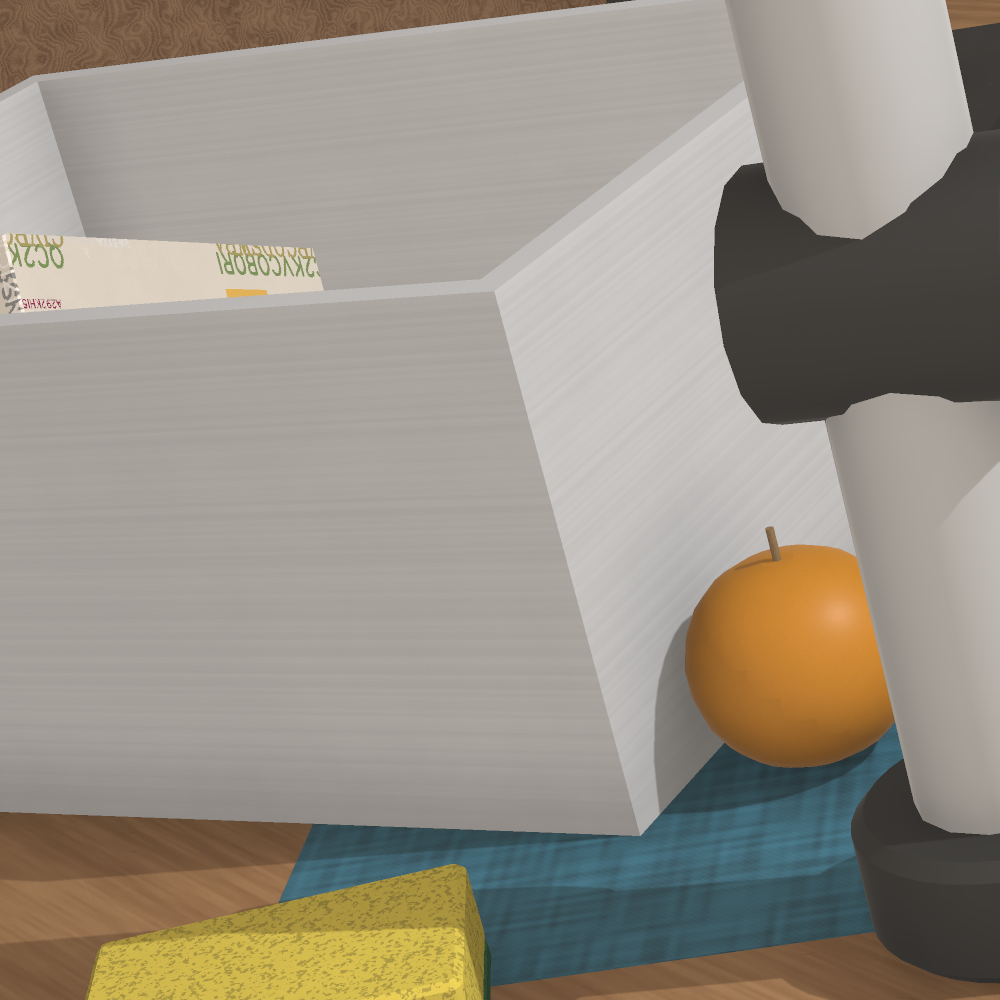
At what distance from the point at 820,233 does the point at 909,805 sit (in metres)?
0.164

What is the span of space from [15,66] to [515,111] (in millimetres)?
578

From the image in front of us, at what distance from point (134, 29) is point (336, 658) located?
850mm

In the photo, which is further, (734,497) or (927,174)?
(734,497)

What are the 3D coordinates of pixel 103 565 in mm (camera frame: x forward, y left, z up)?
(1001, 122, -20)

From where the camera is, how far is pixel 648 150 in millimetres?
1185

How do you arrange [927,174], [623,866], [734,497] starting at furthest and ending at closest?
[734,497], [623,866], [927,174]

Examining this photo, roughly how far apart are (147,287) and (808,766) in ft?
1.031

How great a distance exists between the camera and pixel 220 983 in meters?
0.856

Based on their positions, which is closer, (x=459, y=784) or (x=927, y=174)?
(x=927, y=174)

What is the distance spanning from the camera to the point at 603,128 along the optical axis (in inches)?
46.88

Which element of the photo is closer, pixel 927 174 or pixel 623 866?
pixel 927 174

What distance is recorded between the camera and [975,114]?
151.5 cm

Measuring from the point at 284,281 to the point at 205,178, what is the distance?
119mm

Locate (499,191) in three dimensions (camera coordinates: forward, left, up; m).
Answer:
(1.226, 0.000, 0.117)

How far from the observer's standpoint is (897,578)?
795 millimetres

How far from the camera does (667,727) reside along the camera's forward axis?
0.955 m

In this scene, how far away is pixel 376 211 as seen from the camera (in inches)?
49.55

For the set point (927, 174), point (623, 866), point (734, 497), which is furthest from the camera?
point (734, 497)

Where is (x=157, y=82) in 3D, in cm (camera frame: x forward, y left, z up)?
(128.5, 13.6, 16.5)

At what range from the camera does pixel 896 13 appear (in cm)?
74.1

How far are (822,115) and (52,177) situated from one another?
62.9cm

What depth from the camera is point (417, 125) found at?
4.040ft
